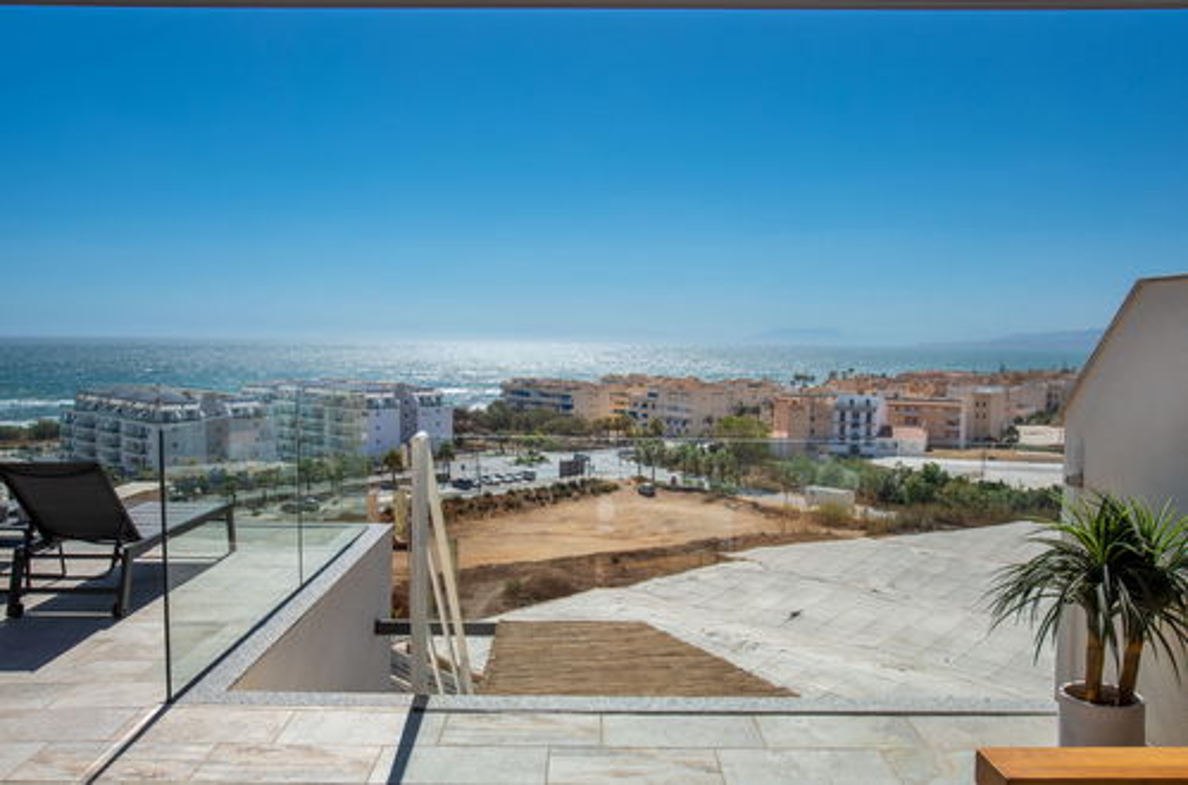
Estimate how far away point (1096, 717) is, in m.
2.176
